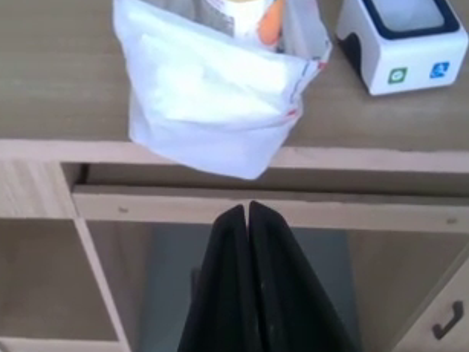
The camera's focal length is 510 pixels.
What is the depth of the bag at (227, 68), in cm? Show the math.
Real span: about 16.4 cm
Edges: (127, 68), (320, 68)
Apparent span = 320 - 127 = 193 px
Distance = focal length * real span / apparent span = 510 * 16.4 / 193 = 43.3 cm
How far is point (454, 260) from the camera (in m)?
0.71
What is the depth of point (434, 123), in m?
0.52
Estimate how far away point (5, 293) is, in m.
1.09
